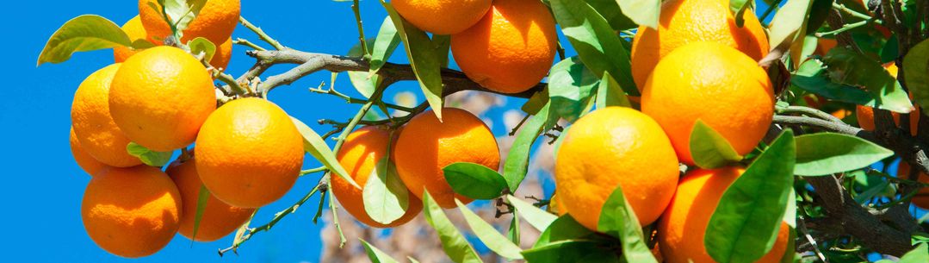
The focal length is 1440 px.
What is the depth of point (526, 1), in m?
1.059
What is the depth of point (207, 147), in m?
0.956
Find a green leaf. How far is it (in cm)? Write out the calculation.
Position in the image: (835, 153)
Endpoints: (797, 155), (893, 152)
Apparent size = √((893 − 797)² + (155 − 152)²) = 96 px
Actual size ≈ 5.5 cm
Depth = focal length × actual size ÷ apparent size = 1440 × 5.5 ÷ 96 = 82.5 cm
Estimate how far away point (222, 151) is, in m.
0.949
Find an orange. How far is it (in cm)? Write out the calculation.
Position in the image: (709, 96)
Endpoints: (645, 85), (773, 106)
Apparent size = √((773 − 645)² + (106 − 85)²) = 130 px
Actual size ≈ 7.6 cm
Depth = focal length × actual size ÷ apparent size = 1440 × 7.6 ÷ 130 = 84.2 cm
